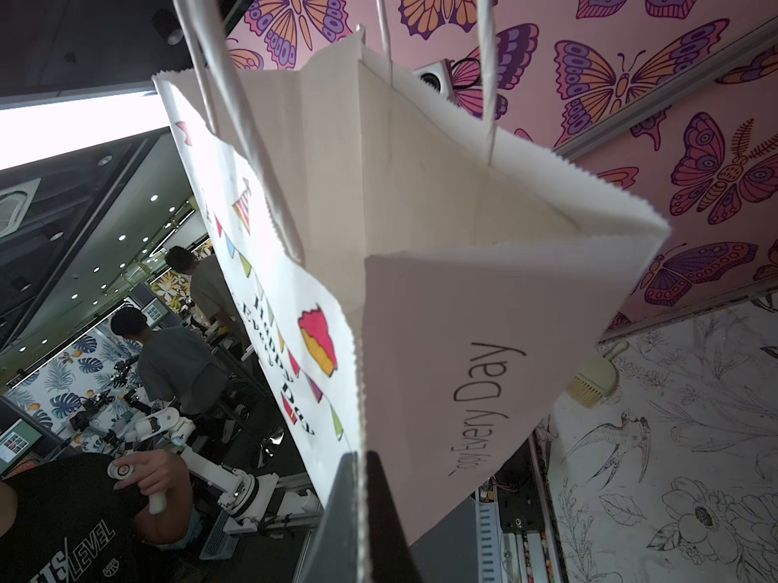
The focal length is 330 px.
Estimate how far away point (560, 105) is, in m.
0.584
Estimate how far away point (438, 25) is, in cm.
57.4
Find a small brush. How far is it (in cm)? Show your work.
Pixel: (592, 378)
Opposite edges: (579, 404), (625, 341)
Span in the image = √((625 - 579)² + (404 - 341)²) = 78 px
True span ≈ 16.2 cm
Depth = focal length × true span / span in the image = 330 × 16.2 / 78 = 68.5 cm
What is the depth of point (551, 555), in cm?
51.6
